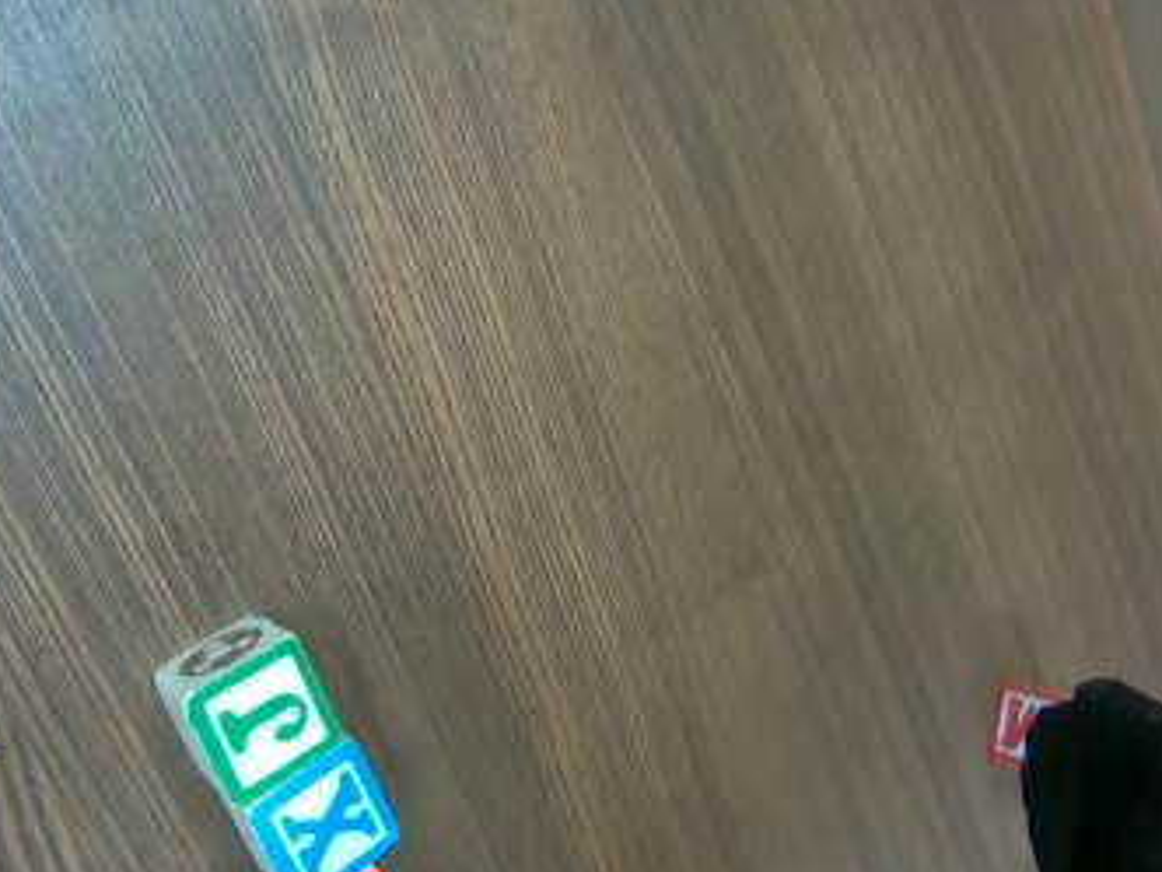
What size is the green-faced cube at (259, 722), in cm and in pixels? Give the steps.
True span ≈ 3.8 cm
Edge pixels: (211, 635), (289, 776)
Span in pixels = √((289 − 211)² + (776 − 635)²) = 161 px
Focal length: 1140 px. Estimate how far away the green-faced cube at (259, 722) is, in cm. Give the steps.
Distance = focal length × true span / span in pixels = 1140 × 3.8 / 161 = 26.9 cm
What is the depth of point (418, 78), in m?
0.320
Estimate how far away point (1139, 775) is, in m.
0.084
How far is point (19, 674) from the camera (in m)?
0.261
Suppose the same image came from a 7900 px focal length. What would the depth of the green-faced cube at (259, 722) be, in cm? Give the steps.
Distance = focal length × true span / span in pixels = 7900 × 3.8 / 161 = 186.5 cm
